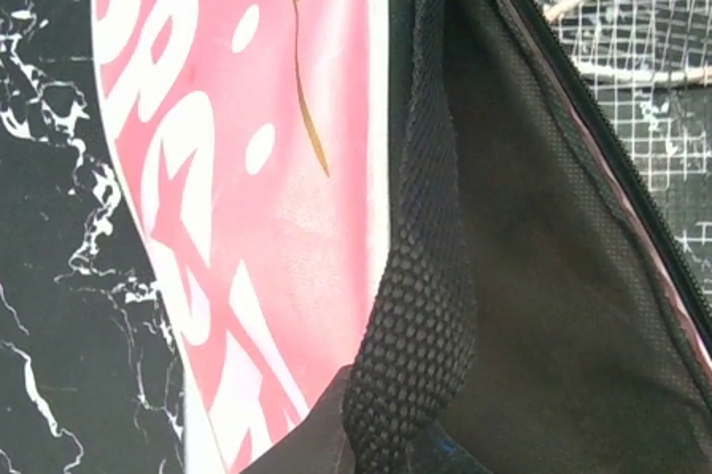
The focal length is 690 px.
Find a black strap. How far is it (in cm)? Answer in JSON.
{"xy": [410, 368], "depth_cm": 10.6}
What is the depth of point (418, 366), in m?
0.106
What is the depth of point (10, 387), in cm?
40.9
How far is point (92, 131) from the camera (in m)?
0.412
